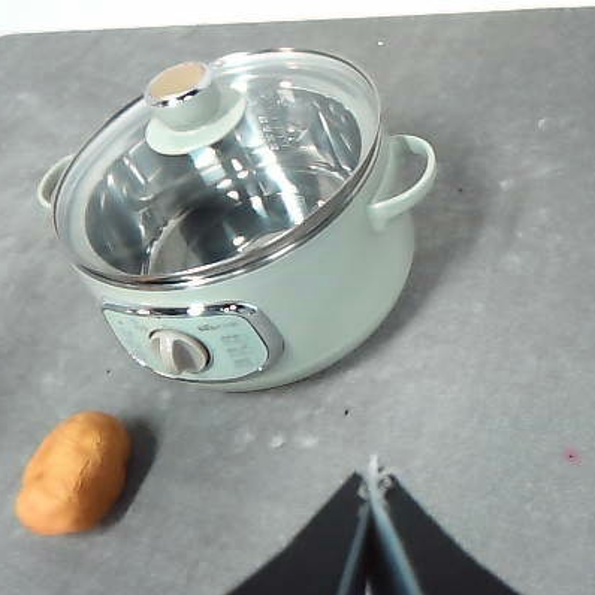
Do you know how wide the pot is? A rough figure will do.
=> 23 centimetres.
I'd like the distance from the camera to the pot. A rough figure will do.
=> 42 centimetres.
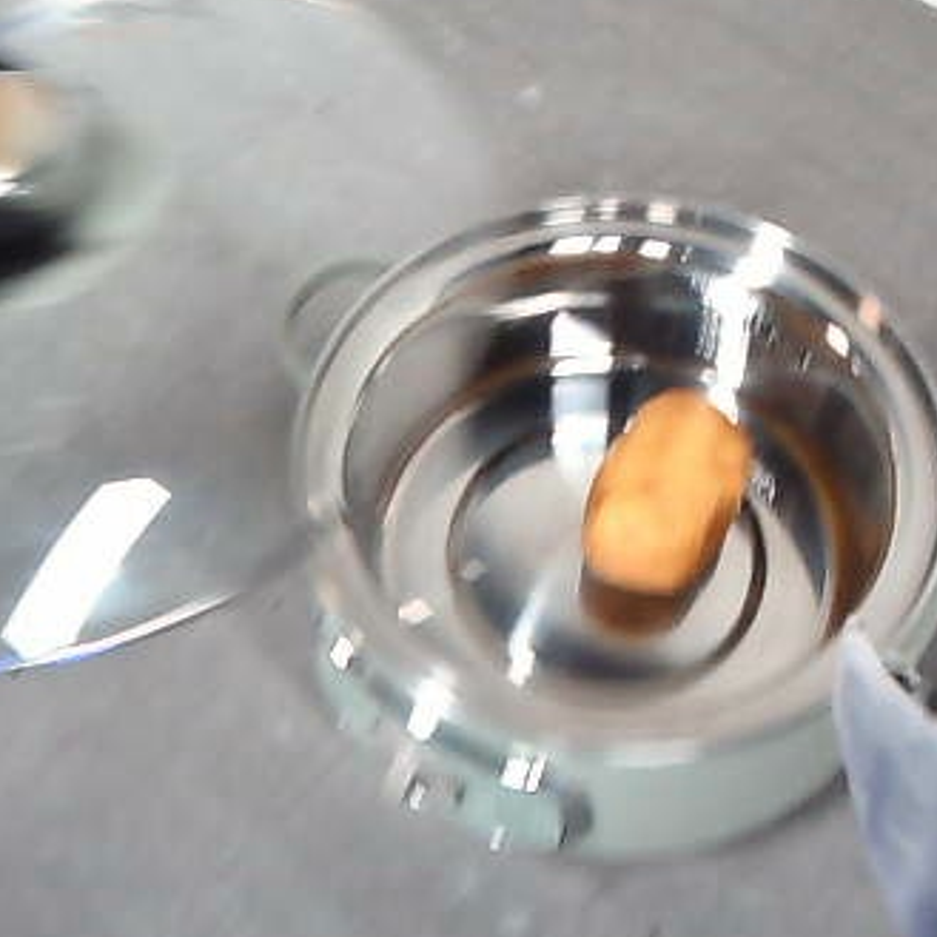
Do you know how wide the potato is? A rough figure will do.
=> 6 centimetres.
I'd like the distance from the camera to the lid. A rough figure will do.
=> 70 centimetres.
